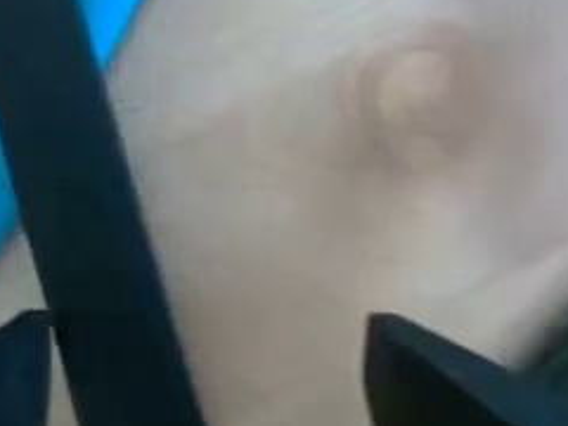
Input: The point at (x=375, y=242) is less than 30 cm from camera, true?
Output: yep
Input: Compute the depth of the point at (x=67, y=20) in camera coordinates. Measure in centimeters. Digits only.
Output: 10.5
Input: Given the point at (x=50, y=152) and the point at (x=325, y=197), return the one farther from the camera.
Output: point at (x=325, y=197)
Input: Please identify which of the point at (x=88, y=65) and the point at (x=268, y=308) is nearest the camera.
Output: point at (x=88, y=65)
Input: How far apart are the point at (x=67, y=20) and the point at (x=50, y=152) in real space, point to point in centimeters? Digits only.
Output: 1.9
